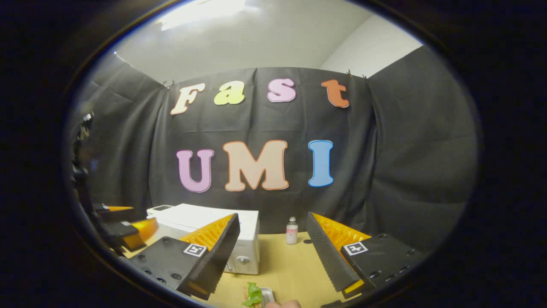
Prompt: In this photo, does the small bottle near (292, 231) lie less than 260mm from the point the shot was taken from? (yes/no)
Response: no

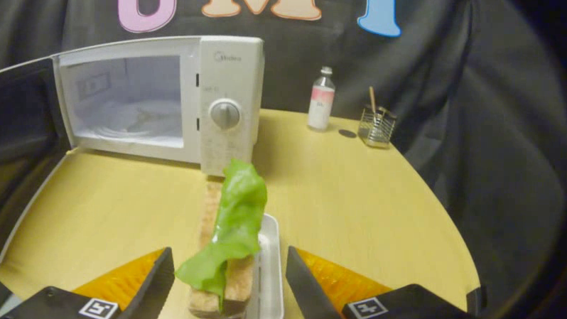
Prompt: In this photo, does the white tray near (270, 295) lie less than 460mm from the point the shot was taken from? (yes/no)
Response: yes

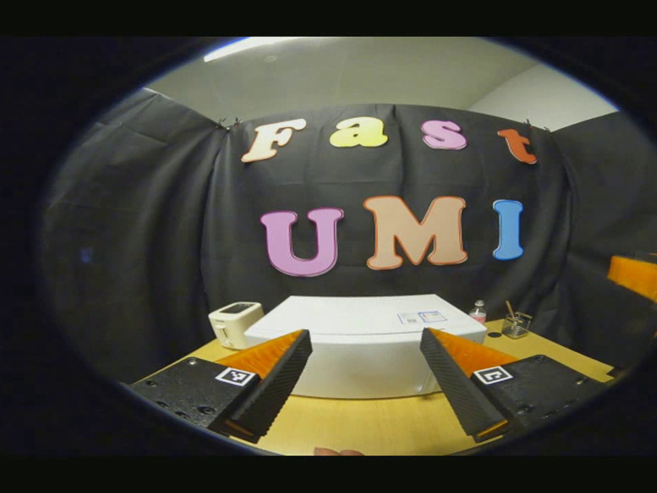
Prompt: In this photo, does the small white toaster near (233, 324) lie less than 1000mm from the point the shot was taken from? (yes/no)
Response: yes

